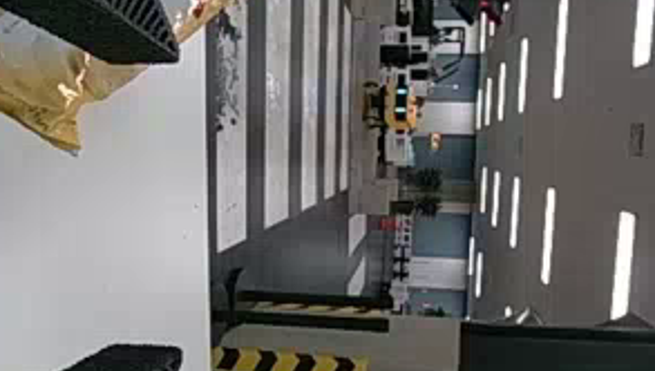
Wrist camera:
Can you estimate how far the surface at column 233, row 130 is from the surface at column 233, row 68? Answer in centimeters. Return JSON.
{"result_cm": 33}

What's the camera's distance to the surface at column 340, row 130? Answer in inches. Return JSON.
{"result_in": 228}

